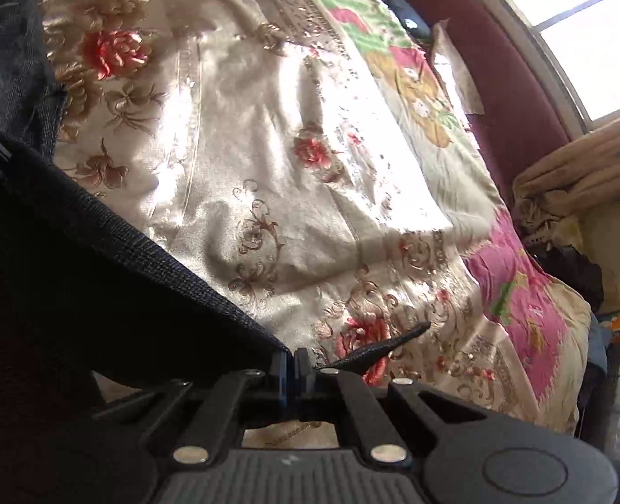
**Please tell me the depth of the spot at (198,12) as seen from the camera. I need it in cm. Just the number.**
39.1

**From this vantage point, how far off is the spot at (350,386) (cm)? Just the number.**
8.8

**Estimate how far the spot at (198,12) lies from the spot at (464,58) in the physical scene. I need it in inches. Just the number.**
66.2

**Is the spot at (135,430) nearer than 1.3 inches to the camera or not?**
no

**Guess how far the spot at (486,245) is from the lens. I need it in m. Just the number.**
0.617

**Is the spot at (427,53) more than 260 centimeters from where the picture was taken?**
no

